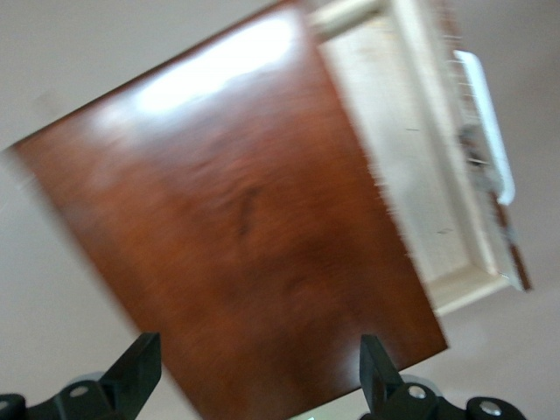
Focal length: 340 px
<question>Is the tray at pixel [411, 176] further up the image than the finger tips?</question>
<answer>Yes.</answer>
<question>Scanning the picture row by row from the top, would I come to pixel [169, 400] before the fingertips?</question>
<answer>No.</answer>
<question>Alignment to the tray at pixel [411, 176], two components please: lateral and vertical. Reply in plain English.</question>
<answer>Approximately 15.3 cm to the right and 8.5 cm up.</answer>
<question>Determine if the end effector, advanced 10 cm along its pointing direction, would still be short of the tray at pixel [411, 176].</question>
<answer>yes</answer>
